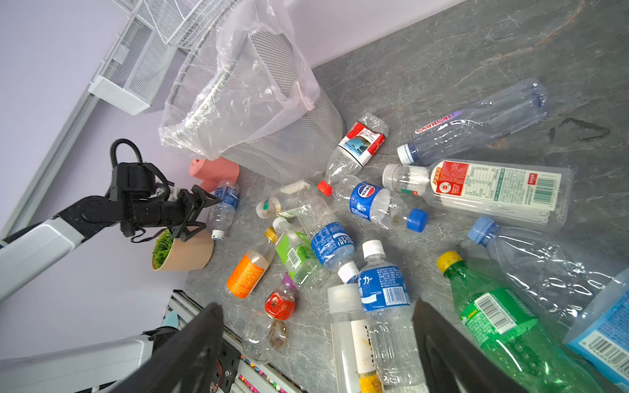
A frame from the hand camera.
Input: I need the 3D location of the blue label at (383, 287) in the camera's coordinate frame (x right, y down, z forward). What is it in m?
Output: [0.086, 0.120, 0.289]
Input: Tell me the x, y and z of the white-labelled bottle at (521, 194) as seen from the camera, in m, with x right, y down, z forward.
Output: [0.216, 0.005, 0.235]
